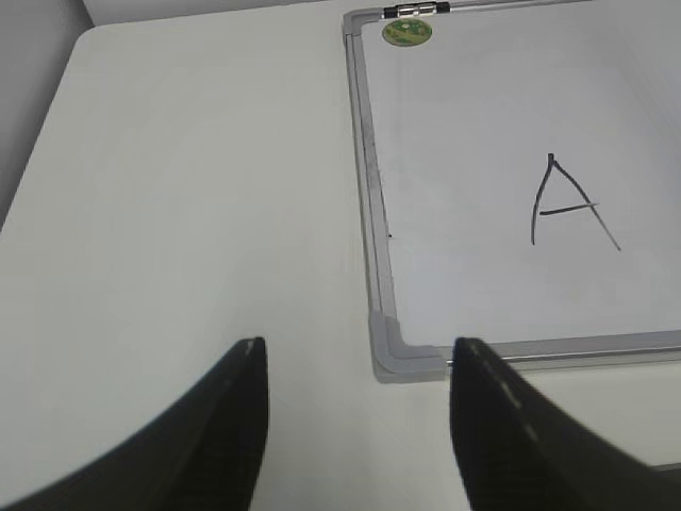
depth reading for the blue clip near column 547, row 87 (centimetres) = Not in this picture
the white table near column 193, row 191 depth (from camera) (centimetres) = 46
